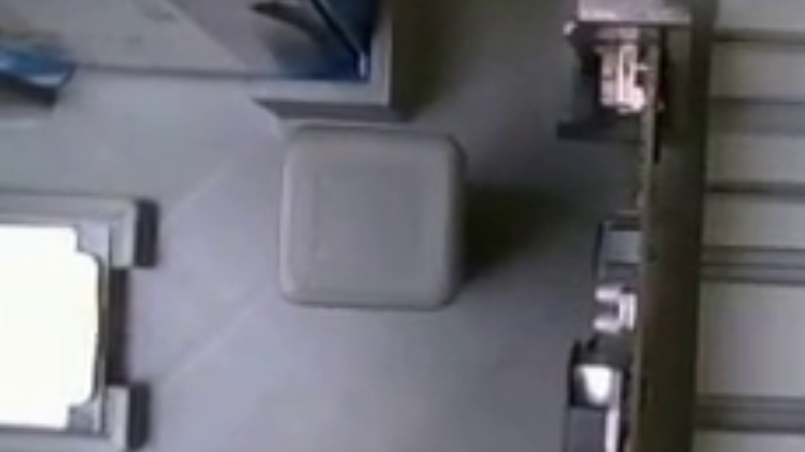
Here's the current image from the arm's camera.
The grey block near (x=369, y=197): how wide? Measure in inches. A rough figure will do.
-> 1 inch
